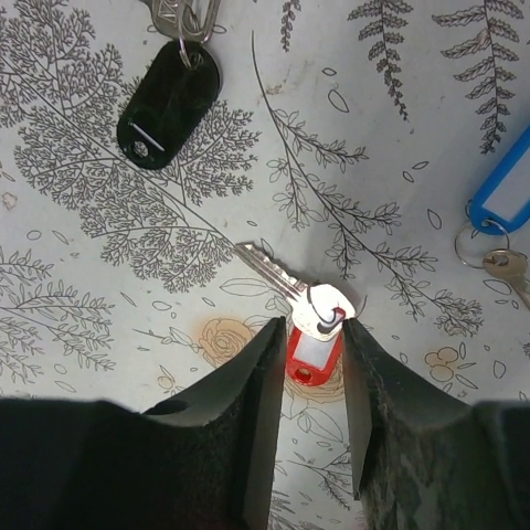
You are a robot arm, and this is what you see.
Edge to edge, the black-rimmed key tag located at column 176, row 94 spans 2.3 centimeters.
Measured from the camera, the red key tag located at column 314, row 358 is 18.4 centimeters away.
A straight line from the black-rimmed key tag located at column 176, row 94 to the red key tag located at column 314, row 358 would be 11.4 centimeters long.
